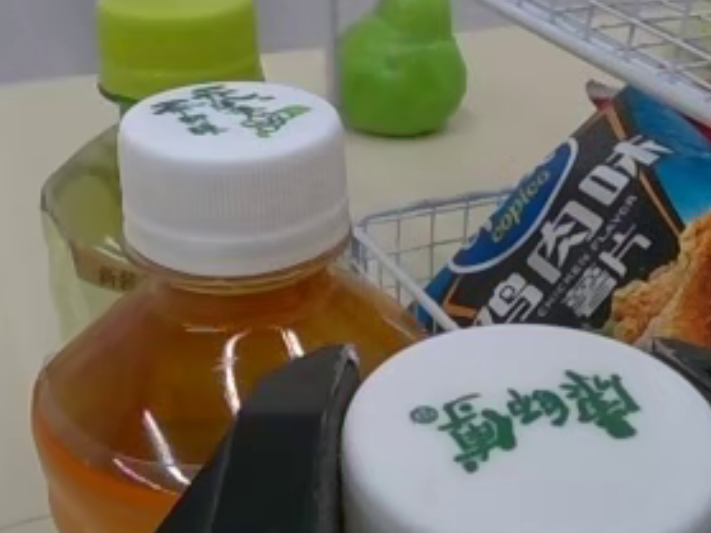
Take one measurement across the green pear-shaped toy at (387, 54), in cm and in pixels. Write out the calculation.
Physical size ≈ 6.3 cm
Opposite edges: (340, 54), (459, 54)
Size in pixels = 459 - 340 = 119 px
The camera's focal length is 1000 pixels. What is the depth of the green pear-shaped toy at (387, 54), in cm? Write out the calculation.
Depth = focal length · physical size / size in pixels = 1000 · 6.3 / 119 = 52.9 cm
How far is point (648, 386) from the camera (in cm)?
8.4
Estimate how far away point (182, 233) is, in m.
0.121
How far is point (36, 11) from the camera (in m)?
0.733
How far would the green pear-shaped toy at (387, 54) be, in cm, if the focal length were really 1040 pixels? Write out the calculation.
Depth = focal length · physical size / size in pixels = 1040 · 6.3 / 119 = 55.1 cm
